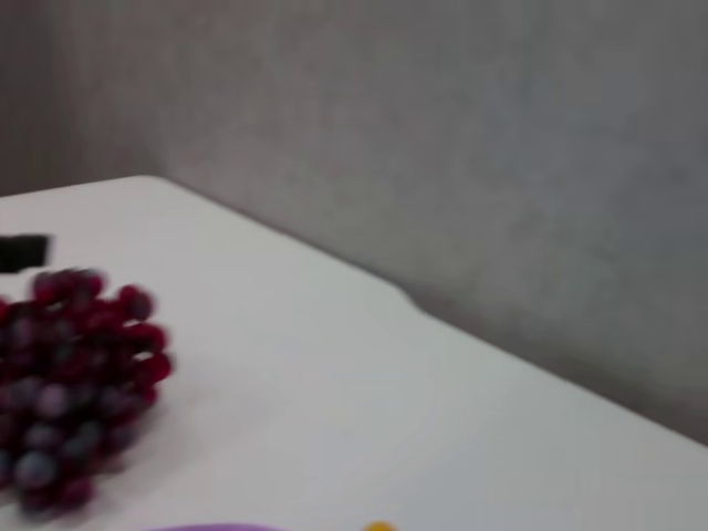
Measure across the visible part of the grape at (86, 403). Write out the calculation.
Real size ≈ 13.0 cm
Opposite edges: (86, 269), (86, 502)
Size in the image = 502 - 269 = 233 px
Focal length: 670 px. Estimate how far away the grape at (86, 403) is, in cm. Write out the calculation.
Depth = focal length · real size / size in the image = 670 · 13.0 / 233 = 37.4 cm
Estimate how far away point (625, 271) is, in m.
0.520
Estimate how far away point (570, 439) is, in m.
0.467
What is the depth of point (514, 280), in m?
0.584
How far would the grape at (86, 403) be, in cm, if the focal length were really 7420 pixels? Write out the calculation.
Depth = focal length · real size / size in the image = 7420 · 13.0 / 233 = 414.0 cm
